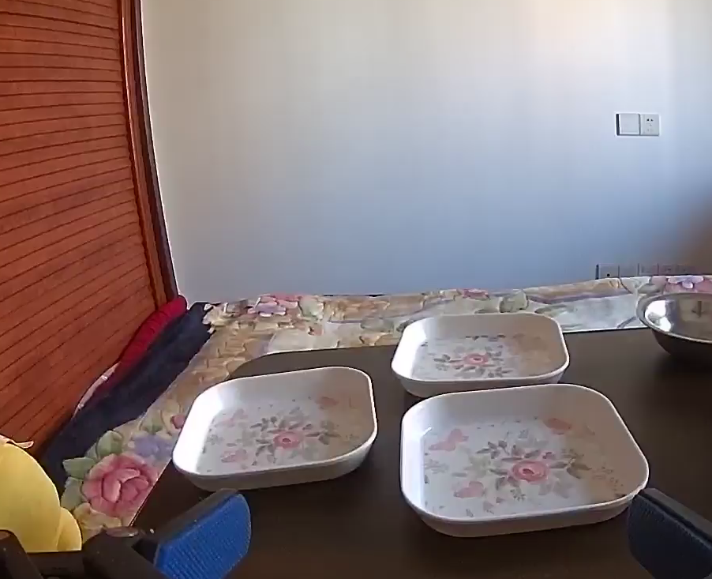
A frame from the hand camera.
From where the camera sits, does the point at column 345, row 78 lie nearer than the point at column 279, row 526? Return JSON. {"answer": false}
From where the camera sits, does the point at column 567, row 134 lie nearer than the point at column 200, row 283? Return JSON. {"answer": true}
Report the depth value at the point at column 540, row 165. (in meters) Return JSON. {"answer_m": 2.1}
What's the camera depth reading for the point at column 440, row 146? (in meters) Return JSON. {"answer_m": 2.1}
Find the distance between the point at column 373, row 268 and the camera. (in meters) Return JSON. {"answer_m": 2.3}
how far between the point at column 373, row 268 and the point at column 567, row 134
(in meters) Return JSON. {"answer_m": 0.9}
Give the 3D distance separating the point at column 279, row 526 and the point at column 345, row 78. (in meters) Return JSON. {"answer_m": 2.0}
